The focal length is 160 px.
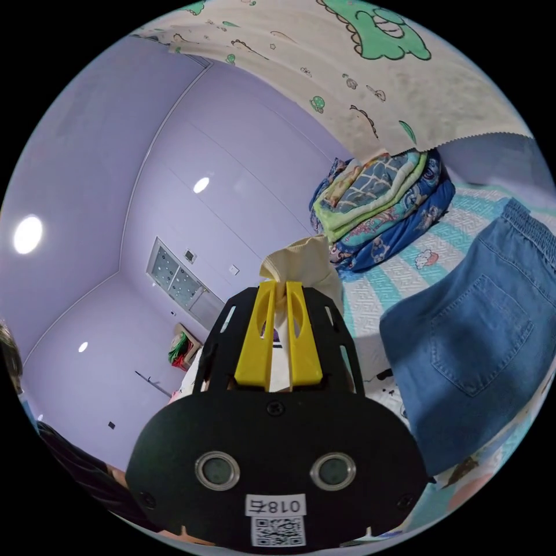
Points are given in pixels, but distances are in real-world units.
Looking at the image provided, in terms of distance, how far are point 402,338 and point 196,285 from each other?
2.420 meters

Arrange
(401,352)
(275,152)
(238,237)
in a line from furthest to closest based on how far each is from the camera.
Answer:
(238,237) > (275,152) > (401,352)

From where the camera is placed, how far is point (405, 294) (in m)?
0.358

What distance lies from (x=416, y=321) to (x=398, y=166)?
1.878 feet

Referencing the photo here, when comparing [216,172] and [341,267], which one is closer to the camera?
[341,267]

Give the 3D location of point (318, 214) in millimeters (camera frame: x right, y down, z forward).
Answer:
(278, -465, 1024)

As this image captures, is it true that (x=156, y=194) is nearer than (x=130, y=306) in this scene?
Yes

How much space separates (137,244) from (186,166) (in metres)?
1.659

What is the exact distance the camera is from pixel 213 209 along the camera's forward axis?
1.569 meters

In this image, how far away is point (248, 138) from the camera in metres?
1.150

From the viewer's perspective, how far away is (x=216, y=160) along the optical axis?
1.300 metres

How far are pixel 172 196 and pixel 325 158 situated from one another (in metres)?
1.720

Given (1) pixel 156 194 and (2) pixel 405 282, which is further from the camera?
(1) pixel 156 194

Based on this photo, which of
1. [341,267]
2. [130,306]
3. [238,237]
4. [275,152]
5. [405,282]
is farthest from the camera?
[130,306]

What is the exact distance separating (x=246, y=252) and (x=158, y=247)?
4.798 ft

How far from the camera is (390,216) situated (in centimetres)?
44.5

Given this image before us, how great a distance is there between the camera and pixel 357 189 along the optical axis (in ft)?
1.916

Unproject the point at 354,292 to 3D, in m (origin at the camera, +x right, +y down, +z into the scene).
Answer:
(0.273, 0.032, 0.541)

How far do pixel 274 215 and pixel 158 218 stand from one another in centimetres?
161.4

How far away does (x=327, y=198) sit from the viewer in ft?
3.008

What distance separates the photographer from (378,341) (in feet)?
1.115

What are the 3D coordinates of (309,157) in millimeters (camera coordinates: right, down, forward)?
(282, -1082, 1150)

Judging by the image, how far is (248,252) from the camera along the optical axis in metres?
1.732
